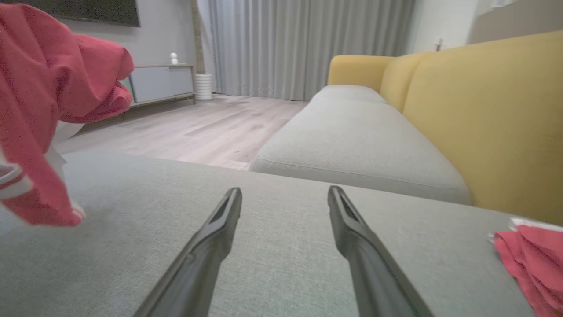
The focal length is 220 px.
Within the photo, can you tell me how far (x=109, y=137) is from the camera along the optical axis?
5.569ft

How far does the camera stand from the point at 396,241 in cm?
25.2

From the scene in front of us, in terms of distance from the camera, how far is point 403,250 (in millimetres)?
239

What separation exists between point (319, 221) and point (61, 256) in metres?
0.28

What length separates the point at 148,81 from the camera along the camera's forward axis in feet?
7.30

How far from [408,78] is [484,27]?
17.76 inches

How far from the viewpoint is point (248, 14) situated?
3.29 metres

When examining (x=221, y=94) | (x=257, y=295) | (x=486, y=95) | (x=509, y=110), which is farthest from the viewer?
(x=221, y=94)

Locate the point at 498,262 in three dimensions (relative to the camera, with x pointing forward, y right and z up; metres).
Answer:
(0.231, 0.241, -0.096)

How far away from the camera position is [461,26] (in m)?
1.40

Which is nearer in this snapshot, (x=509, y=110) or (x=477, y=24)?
(x=509, y=110)

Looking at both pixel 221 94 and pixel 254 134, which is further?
pixel 221 94

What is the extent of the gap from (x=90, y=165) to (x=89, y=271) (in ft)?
0.98

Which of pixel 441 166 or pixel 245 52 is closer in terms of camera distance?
pixel 441 166

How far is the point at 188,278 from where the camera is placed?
6.2 centimetres

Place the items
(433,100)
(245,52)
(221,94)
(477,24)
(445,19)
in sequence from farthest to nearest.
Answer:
1. (221,94)
2. (245,52)
3. (445,19)
4. (477,24)
5. (433,100)

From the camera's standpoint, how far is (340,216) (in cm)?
8.8

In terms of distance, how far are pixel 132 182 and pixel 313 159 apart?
389 mm

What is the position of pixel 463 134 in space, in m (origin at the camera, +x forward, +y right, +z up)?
(0.613, 0.526, 0.122)

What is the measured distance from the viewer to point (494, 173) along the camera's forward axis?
18.44 inches

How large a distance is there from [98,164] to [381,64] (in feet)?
8.82

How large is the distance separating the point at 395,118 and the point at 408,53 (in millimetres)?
2487

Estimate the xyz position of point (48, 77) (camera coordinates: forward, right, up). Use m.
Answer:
(0.166, -0.190, 0.080)
